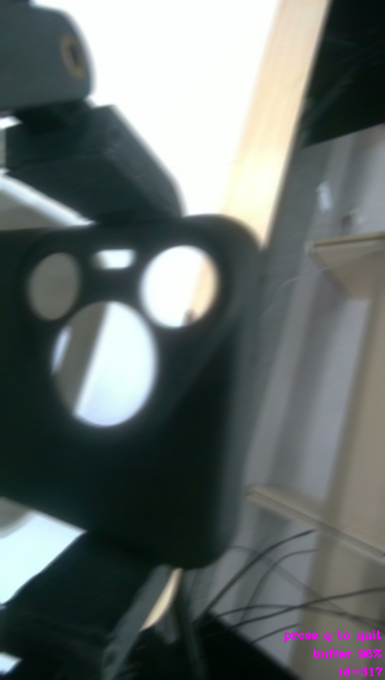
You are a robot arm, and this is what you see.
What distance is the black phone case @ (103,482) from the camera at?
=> 8.4 cm
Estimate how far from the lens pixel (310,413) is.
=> 186.0 cm
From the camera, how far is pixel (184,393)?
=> 7.9 cm
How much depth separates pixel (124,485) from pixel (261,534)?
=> 152.6 cm
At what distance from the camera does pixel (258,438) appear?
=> 154.4 cm
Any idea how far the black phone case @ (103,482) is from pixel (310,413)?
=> 192.5 cm
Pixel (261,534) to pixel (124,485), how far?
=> 178.9 cm
